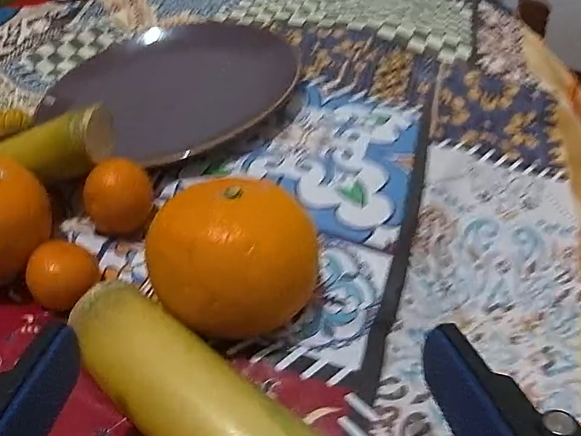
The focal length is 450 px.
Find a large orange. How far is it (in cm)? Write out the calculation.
Location: (231, 250)
Opposite edges: (146, 258), (317, 258)
Span in the image = 317 − 146 = 171 px
True span ≈ 6.2 cm
Depth = focal length × true span ÷ span in the image = 450 × 6.2 ÷ 171 = 16.3 cm
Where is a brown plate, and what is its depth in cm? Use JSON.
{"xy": [179, 89], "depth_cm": 32.1}
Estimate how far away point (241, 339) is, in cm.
17.0
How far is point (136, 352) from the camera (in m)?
0.139
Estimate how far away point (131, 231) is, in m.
0.220
